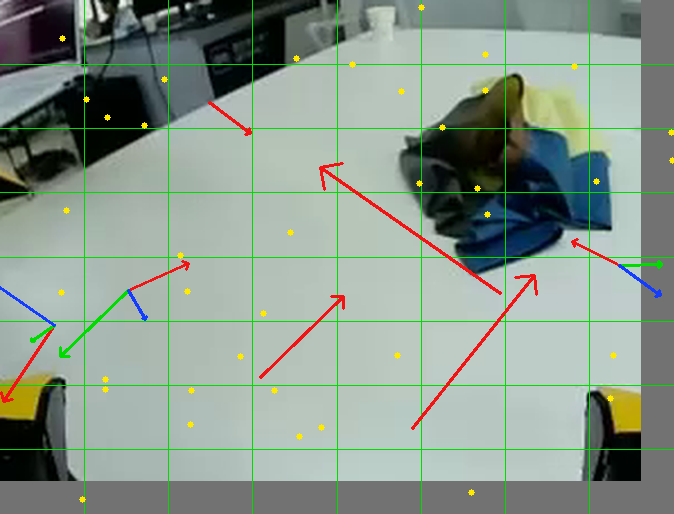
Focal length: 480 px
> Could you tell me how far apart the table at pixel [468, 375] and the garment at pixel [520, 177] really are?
~0.187 m
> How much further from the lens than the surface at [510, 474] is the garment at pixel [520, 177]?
~0.165 m
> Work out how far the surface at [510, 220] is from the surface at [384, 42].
~0.835 m
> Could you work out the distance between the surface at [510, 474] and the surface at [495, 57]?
~0.815 m
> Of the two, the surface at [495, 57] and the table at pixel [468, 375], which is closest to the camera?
The table at pixel [468, 375]
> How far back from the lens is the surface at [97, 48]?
~2.547 m
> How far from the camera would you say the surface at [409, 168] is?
~0.476 m
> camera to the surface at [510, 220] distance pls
~0.371 m
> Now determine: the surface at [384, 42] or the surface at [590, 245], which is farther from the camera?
The surface at [384, 42]
